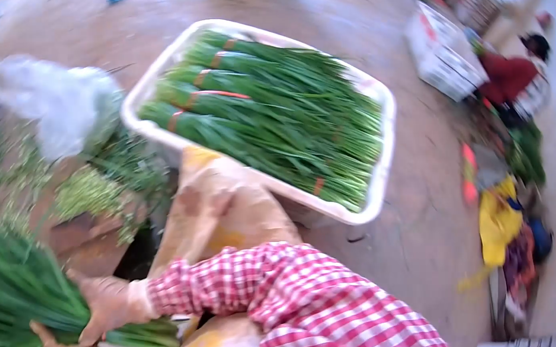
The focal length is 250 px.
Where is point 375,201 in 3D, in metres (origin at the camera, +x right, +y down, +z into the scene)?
(0.234, 0.062, 0.551)

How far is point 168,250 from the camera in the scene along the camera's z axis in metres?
0.460

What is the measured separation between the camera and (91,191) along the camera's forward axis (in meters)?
0.596

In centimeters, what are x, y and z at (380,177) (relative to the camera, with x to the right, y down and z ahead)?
(25.6, 0.7, 57.7)

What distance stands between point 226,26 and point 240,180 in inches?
22.96

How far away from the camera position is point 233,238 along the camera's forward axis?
423mm

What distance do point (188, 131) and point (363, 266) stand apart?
0.737 metres

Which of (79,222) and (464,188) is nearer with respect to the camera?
(79,222)

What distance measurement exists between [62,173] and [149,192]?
33.7cm

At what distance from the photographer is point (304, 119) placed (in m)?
0.599

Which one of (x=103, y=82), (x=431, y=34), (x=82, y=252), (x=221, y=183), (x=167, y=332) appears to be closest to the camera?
(x=167, y=332)

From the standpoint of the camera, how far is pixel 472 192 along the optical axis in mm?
1028

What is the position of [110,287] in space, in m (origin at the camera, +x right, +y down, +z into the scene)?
(-0.218, 0.149, 0.242)

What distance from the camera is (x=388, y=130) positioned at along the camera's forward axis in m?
0.637

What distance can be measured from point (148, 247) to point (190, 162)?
452 millimetres

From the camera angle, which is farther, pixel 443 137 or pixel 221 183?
pixel 443 137

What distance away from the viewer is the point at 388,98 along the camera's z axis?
2.243 feet

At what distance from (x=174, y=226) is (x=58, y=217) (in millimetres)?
478

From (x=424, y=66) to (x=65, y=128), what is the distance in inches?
77.39

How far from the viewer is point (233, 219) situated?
1.377 ft

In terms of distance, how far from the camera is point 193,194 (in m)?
0.454

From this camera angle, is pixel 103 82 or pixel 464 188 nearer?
pixel 103 82

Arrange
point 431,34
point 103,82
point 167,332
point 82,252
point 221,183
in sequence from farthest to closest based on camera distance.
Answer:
point 431,34, point 103,82, point 82,252, point 221,183, point 167,332
